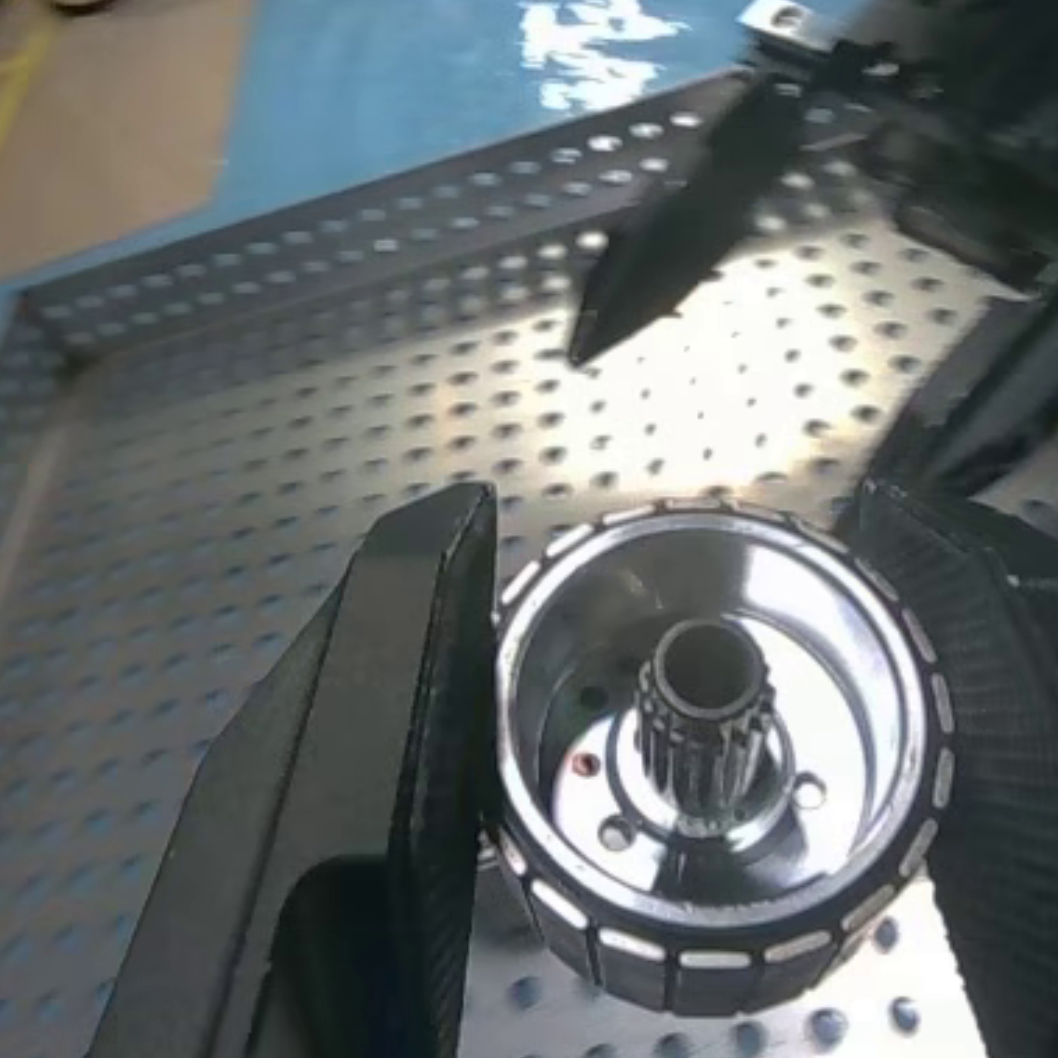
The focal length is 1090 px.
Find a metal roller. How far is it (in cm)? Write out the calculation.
Pixel: (713, 749)
Opposite edges: (719, 1015), (727, 504)
Size in the image = sqrt((727 - 719)**2 + (1015 - 504)**2) = 511 px
Real size ~ 4.0 cm
Distance from the camera = focal length * real size / size in the image = 1090 * 4.0 / 511 = 8.5 cm
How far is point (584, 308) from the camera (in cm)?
25.4
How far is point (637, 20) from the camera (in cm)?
47.0
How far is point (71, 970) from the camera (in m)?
0.255
